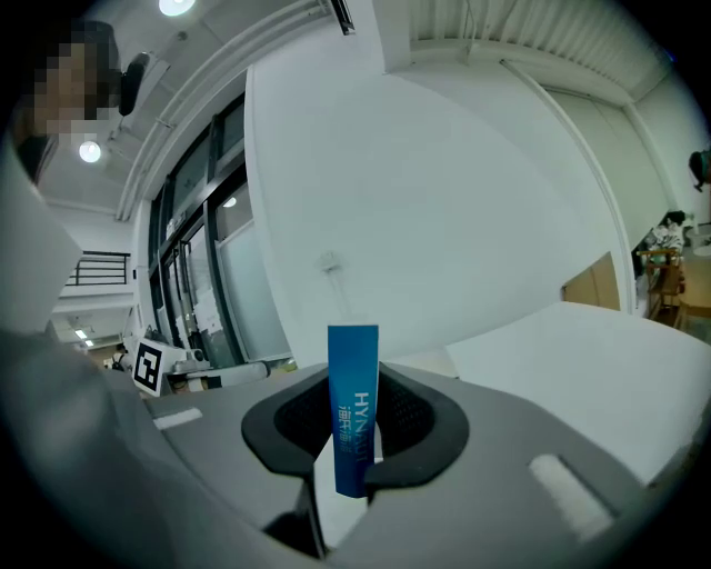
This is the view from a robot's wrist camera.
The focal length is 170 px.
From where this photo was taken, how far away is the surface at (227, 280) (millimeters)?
It's roughly 1451 mm from the lens.
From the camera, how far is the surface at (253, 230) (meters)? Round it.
Around 1.34 m.
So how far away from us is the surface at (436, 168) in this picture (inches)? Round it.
27 in.
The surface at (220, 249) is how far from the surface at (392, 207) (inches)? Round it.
Roughly 70 in.
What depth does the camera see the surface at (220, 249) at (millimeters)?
Roughly 1472 mm from the viewpoint.
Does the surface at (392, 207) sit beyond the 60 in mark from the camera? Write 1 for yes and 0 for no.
0
